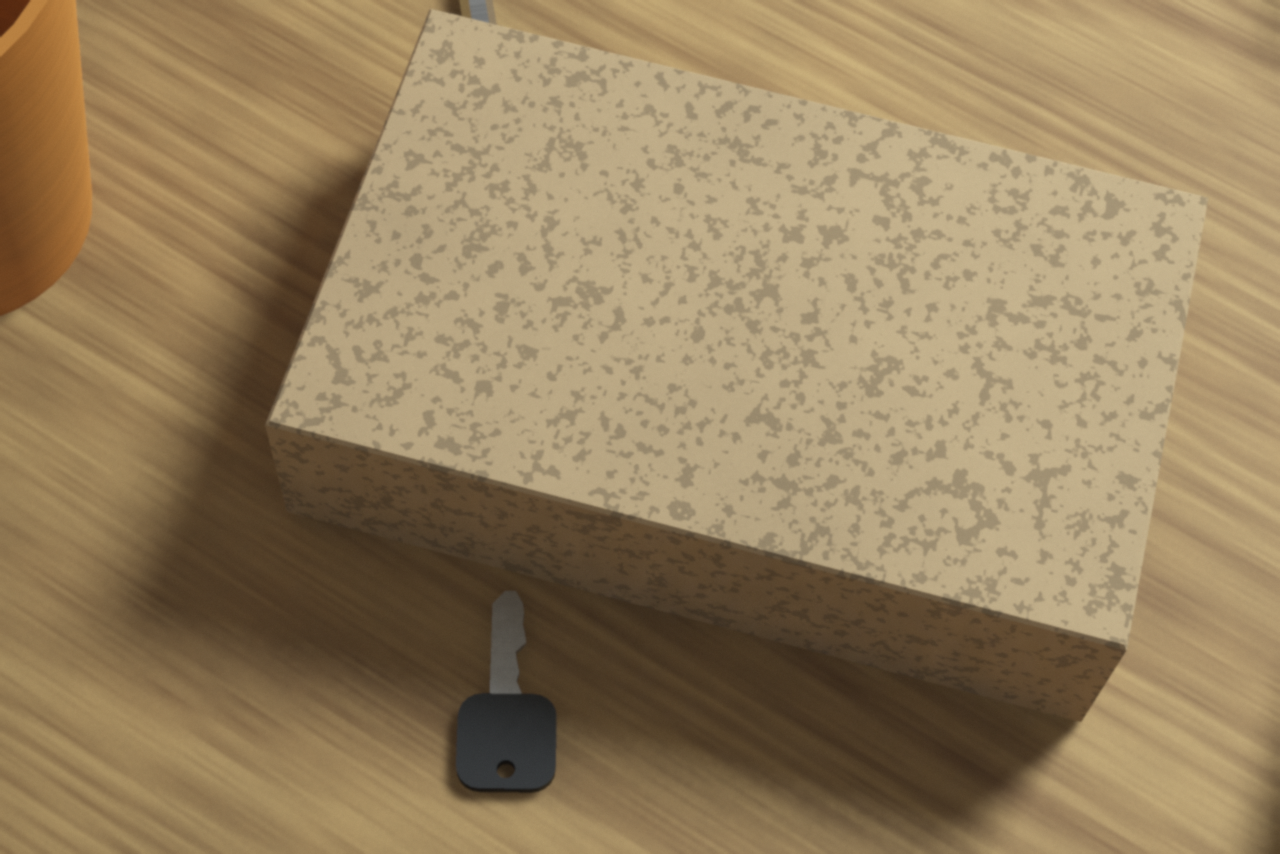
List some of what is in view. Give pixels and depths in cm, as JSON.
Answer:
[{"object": "key", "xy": [506, 718], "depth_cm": 46.9}]

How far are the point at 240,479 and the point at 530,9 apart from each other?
146 mm

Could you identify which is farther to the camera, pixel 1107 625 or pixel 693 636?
pixel 693 636

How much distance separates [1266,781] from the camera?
47.2 centimetres

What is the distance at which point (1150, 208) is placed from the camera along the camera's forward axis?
0.485 m

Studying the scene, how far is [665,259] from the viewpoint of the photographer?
475mm

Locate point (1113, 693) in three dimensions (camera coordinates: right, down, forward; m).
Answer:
(0.103, 0.058, 0.480)

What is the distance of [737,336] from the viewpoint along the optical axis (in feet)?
1.531

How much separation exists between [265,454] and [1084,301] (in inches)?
7.24

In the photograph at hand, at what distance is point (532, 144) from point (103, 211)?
11.1cm

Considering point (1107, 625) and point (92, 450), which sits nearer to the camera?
point (1107, 625)

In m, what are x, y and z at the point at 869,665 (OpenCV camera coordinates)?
(0.050, 0.052, 0.479)

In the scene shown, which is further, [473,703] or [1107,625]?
[473,703]

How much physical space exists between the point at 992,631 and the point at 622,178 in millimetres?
127

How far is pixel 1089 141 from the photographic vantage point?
0.546m

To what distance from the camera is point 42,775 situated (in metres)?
0.463

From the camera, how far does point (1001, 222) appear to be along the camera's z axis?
48.2cm

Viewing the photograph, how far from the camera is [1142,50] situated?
1.834ft
